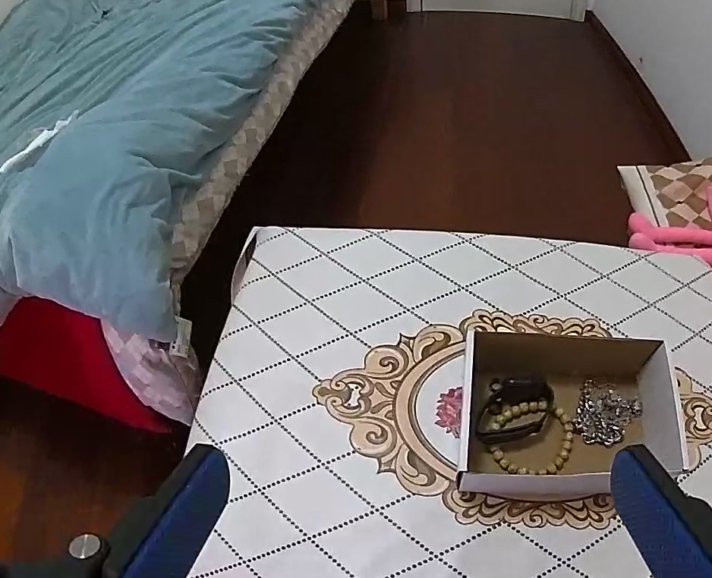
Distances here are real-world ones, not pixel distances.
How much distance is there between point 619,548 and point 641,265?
1.053 ft

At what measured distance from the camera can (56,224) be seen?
0.442 m

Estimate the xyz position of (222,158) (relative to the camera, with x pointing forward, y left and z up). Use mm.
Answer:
(690, 213, 204)

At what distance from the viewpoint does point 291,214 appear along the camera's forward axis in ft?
4.066

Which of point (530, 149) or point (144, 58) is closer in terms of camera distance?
point (144, 58)

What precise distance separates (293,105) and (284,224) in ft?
2.079

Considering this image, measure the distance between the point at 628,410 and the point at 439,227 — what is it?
0.824 meters

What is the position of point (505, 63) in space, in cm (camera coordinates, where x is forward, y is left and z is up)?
(168.3, -58.3, 93.8)

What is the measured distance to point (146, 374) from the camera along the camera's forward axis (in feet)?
1.846

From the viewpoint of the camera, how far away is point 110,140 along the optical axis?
0.496m

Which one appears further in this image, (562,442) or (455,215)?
(455,215)

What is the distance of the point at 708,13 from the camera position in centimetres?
85.9

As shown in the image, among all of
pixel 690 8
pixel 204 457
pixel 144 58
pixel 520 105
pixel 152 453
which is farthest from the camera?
pixel 520 105

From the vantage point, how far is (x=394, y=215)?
46.78 inches

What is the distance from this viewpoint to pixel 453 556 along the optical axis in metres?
0.323

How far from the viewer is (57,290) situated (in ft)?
1.505

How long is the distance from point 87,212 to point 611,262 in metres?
0.596

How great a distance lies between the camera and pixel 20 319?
0.573 m

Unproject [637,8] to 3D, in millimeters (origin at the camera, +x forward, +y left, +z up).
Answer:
(1339, -1058, 1138)

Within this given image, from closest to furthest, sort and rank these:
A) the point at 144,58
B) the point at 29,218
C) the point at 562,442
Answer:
the point at 562,442
the point at 29,218
the point at 144,58

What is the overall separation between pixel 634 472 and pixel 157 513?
0.106 m

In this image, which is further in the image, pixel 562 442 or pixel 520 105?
pixel 520 105

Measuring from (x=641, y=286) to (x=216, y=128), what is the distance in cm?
60.7
